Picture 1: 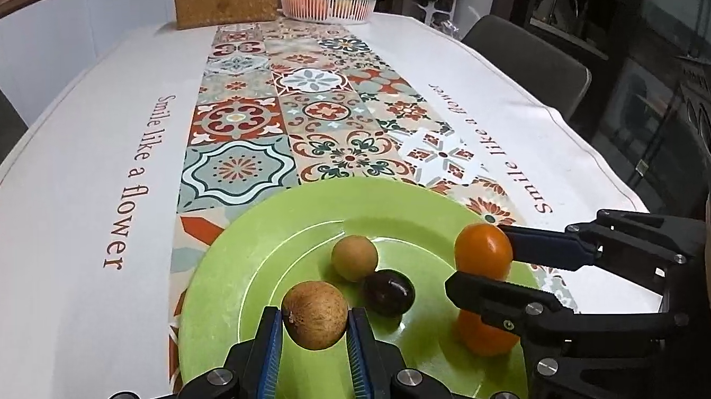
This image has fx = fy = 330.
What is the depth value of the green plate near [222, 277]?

The camera is separated from the green plate near [222, 277] by 17.7 centimetres.

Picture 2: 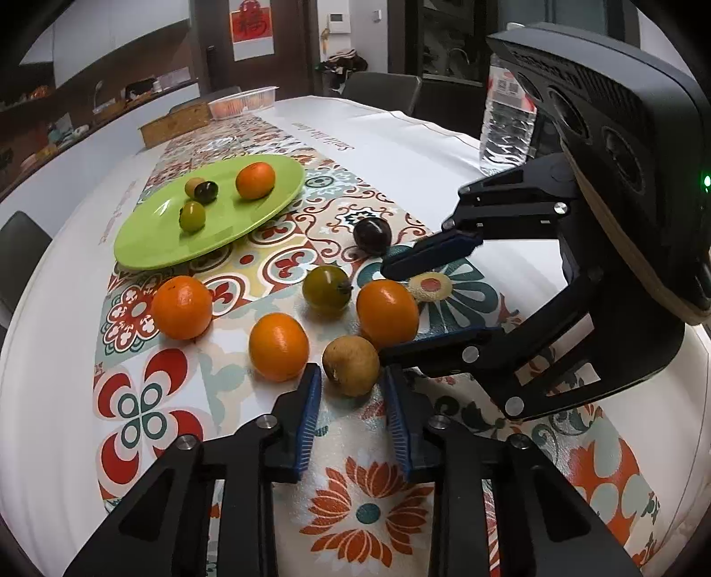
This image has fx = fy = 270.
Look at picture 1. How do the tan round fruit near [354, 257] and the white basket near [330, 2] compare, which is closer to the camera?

Between the tan round fruit near [354, 257] and the white basket near [330, 2], the one that comes first in depth is the tan round fruit.

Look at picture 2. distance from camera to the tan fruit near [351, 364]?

The range from the camera to the tan fruit near [351, 364] is 11.3 centimetres.

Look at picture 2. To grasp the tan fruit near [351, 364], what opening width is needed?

The real width of the tan fruit near [351, 364] is roughly 2.4 centimetres.

